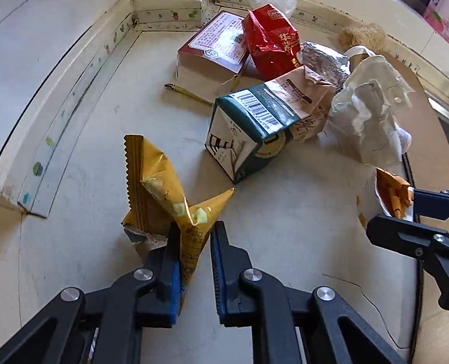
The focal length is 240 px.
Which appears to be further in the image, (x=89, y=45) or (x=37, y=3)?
(x=89, y=45)

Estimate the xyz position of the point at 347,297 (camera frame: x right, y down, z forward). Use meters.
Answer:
(0.094, 0.085, 0.145)

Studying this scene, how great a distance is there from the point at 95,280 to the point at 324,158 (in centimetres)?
19.8

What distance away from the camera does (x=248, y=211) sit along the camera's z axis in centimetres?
16.2

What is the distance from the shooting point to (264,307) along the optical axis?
66 mm

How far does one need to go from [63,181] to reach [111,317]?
132 millimetres

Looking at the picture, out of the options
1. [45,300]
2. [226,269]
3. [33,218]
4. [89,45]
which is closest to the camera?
[226,269]

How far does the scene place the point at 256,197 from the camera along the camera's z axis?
16.7 cm

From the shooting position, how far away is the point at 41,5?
3.81 inches

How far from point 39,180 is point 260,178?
0.549 ft

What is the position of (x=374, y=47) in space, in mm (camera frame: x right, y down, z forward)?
(230, -190, 257)

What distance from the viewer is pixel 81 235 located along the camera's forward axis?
0.442 feet

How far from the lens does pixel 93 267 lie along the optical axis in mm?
128

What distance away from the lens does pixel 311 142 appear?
19.8 cm

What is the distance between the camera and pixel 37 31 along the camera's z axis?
10.5 cm

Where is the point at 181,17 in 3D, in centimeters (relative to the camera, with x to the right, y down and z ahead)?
(-4.6, -20.3, 23.9)

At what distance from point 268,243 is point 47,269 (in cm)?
15.1

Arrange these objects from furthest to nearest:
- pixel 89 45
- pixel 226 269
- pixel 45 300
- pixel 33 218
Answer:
pixel 89 45 > pixel 33 218 > pixel 45 300 > pixel 226 269

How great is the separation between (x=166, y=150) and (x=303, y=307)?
0.14 meters

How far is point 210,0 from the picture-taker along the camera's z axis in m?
0.27

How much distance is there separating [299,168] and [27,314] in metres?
0.23

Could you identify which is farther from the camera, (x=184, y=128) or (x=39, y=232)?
(x=184, y=128)
